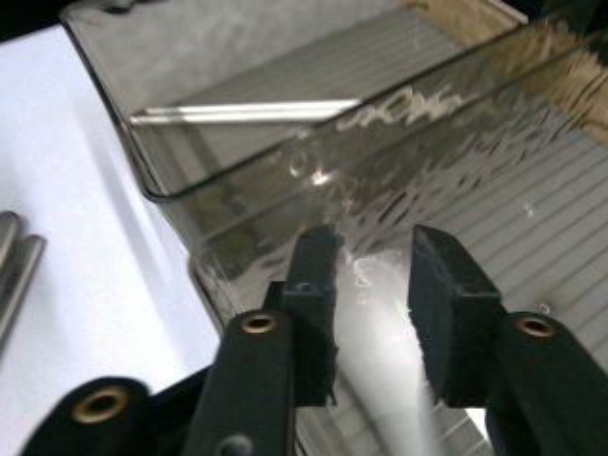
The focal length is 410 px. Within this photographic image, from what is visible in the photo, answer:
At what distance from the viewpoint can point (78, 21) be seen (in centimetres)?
23.3

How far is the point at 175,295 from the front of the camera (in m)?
0.220

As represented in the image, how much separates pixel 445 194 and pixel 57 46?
34.0 centimetres

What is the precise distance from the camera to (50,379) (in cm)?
20.4

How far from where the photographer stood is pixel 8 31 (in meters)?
0.379

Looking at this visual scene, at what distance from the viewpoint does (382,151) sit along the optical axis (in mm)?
160

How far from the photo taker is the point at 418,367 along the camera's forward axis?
0.183 metres

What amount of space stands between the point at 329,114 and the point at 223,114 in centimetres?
7.3

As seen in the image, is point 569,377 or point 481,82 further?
point 481,82

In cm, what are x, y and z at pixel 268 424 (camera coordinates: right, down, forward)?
(-0.4, 2.4, 5.0)

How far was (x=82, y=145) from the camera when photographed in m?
0.289

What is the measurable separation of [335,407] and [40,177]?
23.5 cm

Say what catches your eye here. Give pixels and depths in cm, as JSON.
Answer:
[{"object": "blurred white utensil", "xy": [384, 390], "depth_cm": 18.0}]

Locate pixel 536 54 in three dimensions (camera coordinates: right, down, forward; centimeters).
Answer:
(12.2, -9.1, 20.7)

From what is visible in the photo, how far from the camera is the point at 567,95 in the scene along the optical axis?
0.701 ft

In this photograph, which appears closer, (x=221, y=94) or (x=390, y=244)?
(x=390, y=244)

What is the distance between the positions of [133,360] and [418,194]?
0.161 meters

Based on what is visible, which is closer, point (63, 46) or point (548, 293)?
point (548, 293)
